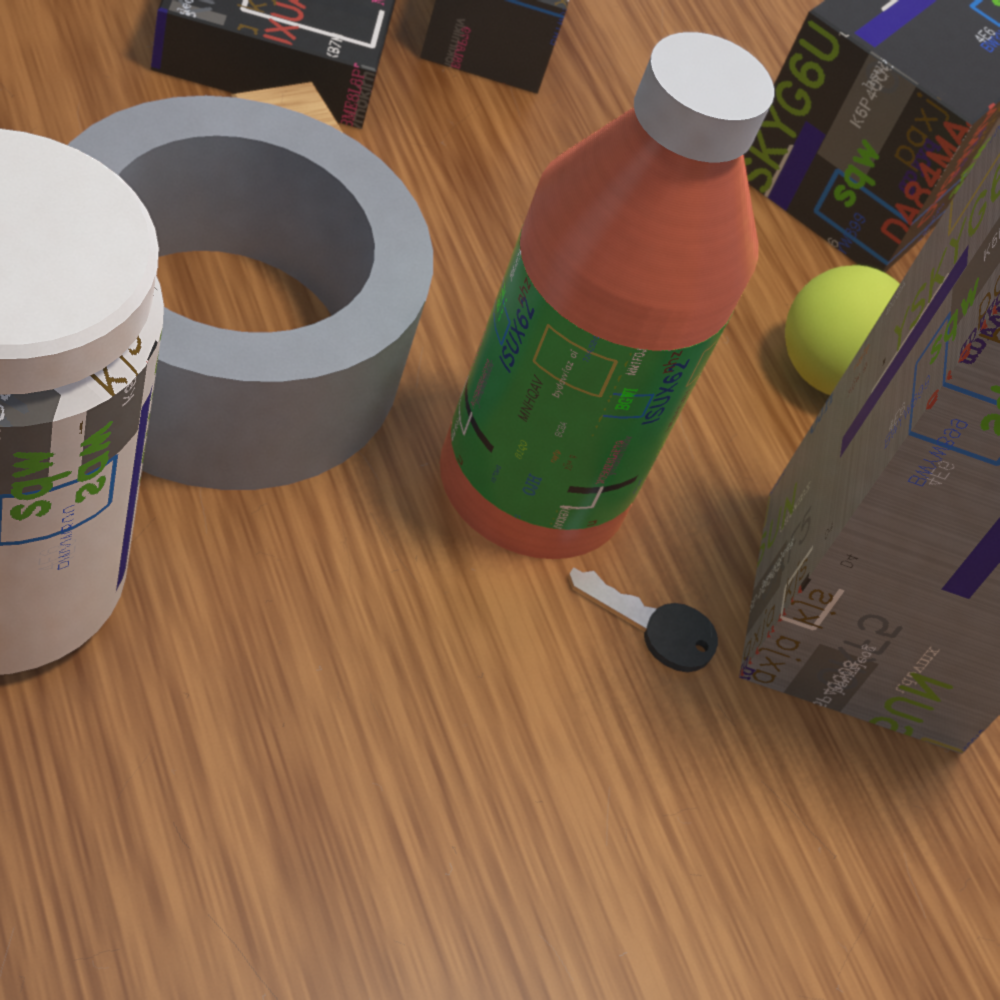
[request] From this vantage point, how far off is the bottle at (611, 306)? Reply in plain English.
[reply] The depth is 42 cm.
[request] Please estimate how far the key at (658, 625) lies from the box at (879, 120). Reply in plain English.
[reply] roughly 20 cm
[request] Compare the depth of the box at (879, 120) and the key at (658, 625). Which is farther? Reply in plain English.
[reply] The more distant is the box.
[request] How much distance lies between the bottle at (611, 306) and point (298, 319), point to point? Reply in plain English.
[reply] ~14 cm
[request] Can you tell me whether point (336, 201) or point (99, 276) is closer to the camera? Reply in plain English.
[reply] Should be point (99, 276).
